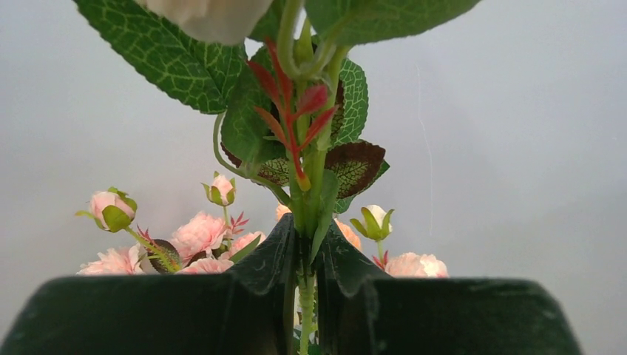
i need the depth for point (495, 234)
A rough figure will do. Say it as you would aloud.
twenty-five inches
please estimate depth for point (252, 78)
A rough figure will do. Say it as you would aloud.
three inches
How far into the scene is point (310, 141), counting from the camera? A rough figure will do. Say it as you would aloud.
four inches
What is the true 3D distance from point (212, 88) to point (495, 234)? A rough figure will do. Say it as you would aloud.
twenty-seven inches
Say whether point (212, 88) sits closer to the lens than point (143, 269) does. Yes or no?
yes
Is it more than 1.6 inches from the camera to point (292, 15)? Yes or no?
yes
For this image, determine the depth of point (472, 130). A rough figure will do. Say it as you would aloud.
twenty-three inches
